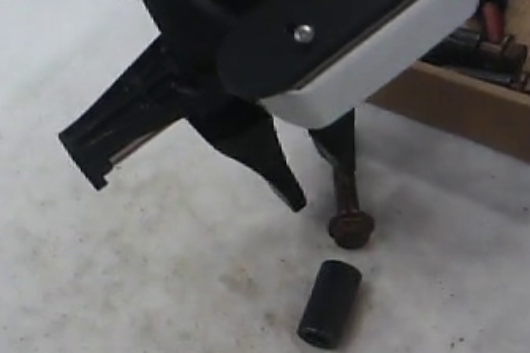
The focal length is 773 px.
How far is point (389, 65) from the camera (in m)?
0.204
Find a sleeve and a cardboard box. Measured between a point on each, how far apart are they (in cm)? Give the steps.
Sleeve: pixel (329, 301), depth: about 32.0 cm
Cardboard box: pixel (474, 117), depth: about 34.5 cm
Difference across the image: about 10.4 cm
Depth difference = 34.5 - 32.0 = 2.5 cm
Straight-line distance = sqrt(difference across the image^2 + depth difference^2) = sqrt(10.4^2 + 2.5^2) = 10.7 cm
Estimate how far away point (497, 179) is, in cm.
34.7
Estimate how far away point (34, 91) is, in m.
0.464
